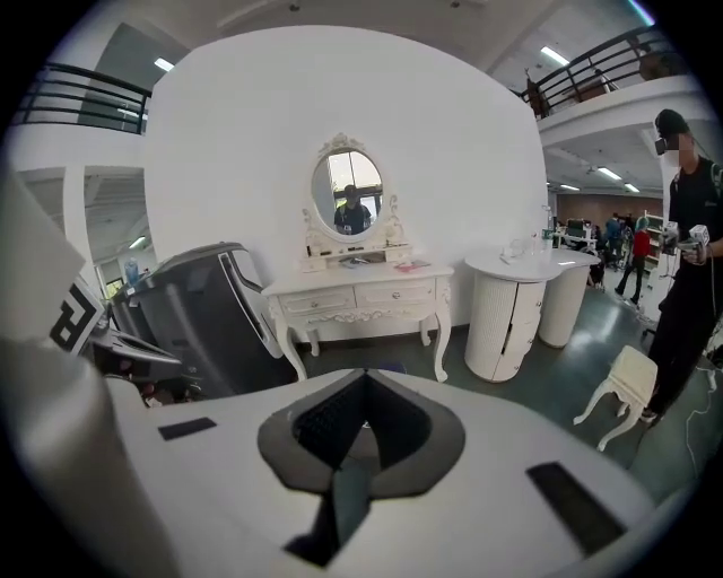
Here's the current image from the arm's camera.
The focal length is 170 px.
The surface at x=217, y=273: less than 50 cm from camera? -> No
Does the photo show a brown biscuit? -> No
From the camera's point of view, is the surface at x=452, y=264 more than 80 cm away? -> Yes
Find the depth of the table at x=356, y=298. Use centimeters. -> 84.4
